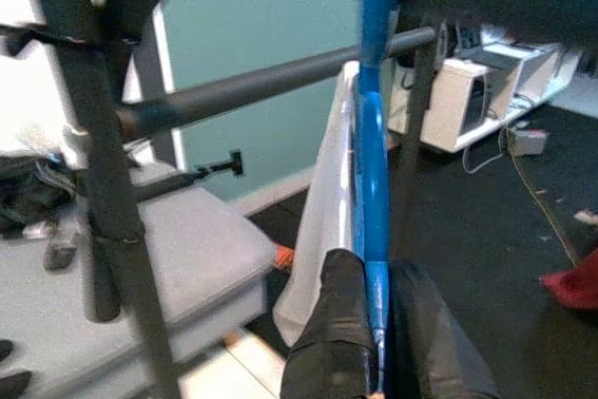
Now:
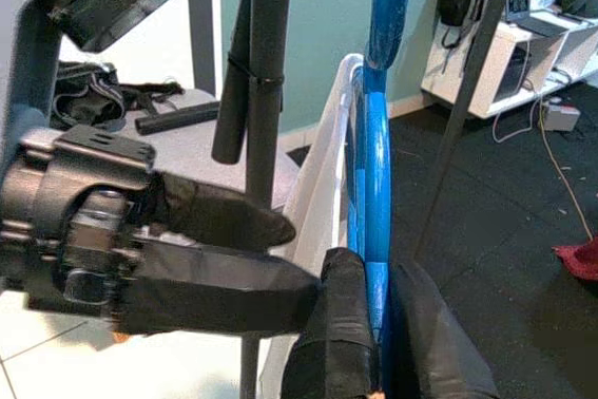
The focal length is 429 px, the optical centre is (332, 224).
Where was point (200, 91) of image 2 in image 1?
[160, 163]
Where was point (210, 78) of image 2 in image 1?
[169, 149]
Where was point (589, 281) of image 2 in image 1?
[579, 310]
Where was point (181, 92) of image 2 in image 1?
[138, 166]
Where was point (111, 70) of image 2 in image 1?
[61, 159]
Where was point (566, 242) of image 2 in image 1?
[550, 270]
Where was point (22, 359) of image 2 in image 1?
out of view
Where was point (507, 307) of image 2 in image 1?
[498, 349]
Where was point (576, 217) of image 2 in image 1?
[557, 243]
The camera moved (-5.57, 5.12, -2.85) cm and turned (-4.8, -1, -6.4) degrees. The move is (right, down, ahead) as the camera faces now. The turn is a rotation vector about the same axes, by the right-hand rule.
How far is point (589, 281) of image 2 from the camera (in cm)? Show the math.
Match in image 1: (579, 310)
Lens distortion: small
With the camera's turn undone = (579, 310) rotated by (4.8, 1, 6.4) degrees = (576, 301)
Shift in y = 301 - 281 = 20 px
Pixels from centre = 301 - 224 = 77 px
Depth = (focal length * move down - pixels from centre * move ahead) / shift = (429 * 5.12 - 77 * (-2.85)) / 20 = (2196.48 - (-219.45)) / 20 = 2415.93 / 20 = 120.8 cm
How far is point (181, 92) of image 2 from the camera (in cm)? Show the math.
Match in image 1: (138, 166)
Lens distortion: small
With the camera's turn undone = (138, 166) rotated by (4.8, 1, 6.4) degrees = (153, 108)
Shift in x = 153 - 181 = -28 px
Pixels from centre = 153 - 332 = -179 px
Depth = (focal length * move right - pixels from centre * move ahead) / shift = (429 * (-5.57) - (-179) * (-2.85)) / (-28) = (-2389.53 - 510.15) / (-28) = -2899.68 / (-28) = 103.6 cm
